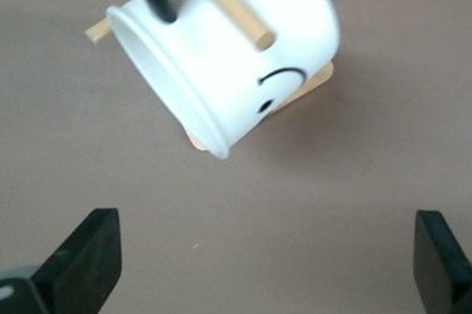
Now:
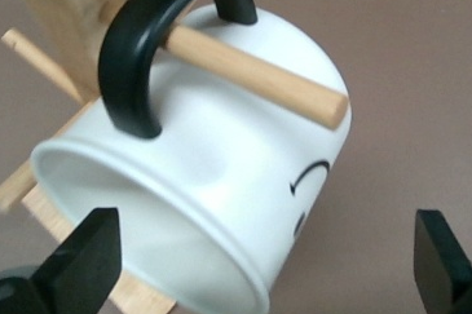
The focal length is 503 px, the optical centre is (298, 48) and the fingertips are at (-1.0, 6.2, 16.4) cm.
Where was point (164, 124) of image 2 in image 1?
[179, 14]
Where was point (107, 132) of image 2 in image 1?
[144, 11]
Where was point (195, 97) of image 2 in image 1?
[205, 1]
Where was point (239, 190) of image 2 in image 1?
[216, 72]
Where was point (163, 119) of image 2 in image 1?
[179, 11]
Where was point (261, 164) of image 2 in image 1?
[236, 59]
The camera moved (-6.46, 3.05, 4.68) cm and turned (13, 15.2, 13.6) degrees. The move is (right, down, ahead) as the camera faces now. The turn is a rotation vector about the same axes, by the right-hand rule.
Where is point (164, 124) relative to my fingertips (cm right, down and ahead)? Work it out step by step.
Match in image 1: (179, 14)
Lens distortion: small
With the camera's turn undone = (179, 14) rotated by (-13, -15.2, -13.6) degrees = (31, 181)
Parallax in x = 31 - 164 = -133 px
Pixels from centre = 31 - 298 = -267 px
Depth = (focal length × move right - pixels from centre × move ahead) / parallax = (503 × (-6.46) - (-267) × 4.68) / (-133) = (-3249.38 - (-1249.56)) / (-133) = -1999.82 / (-133) = 15.0 cm
Right of the camera = (x - centre x) × depth / focal length = (164 - 298) × 15.0 / 503 = -4.0 cm
Down from the camera = (y - centre y) × depth / focal length = (124 - 48) × 15.0 / 503 = 2.3 cm
Offset = (right, down, depth) - fingertips = (-4.0, 2.3, 15.0) - (-1.0, 6.2, 16.4) = (-3.0, -3.9, -1.4) cm
If I closed now, would that point be between the fingertips? no
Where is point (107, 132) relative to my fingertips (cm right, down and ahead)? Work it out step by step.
Match in image 1: (144, 11)
Lens distortion: small
With the camera's turn undone = (144, 11) rotated by (-13, -15.2, -13.6) degrees = (-14, 189)
Parallax in x = -14 - 107 = -121 px
Pixels from centre = -14 - 298 = -312 px
Depth = (focal length × move right - pixels from centre × move ahead) / parallax = (503 × (-6.46) - (-312) × 4.68) / (-121) = (-3249.38 - (-1460.16)) / (-121) = -1789.22 / (-121) = 14.8 cm
Right of the camera = (x - centre x) × depth / focal length = (107 - 298) × 14.8 / 503 = -5.6 cm
Down from the camera = (y - centre y) × depth / focal length = (132 - 48) × 14.8 / 503 = 2.5 cm
Offset = (right, down, depth) - fingertips = (-5.6, 2.5, 14.8) - (-1.0, 6.2, 16.4) = (-4.6, -3.7, -1.6) cm
If I closed now, would that point be between the fingertips? no
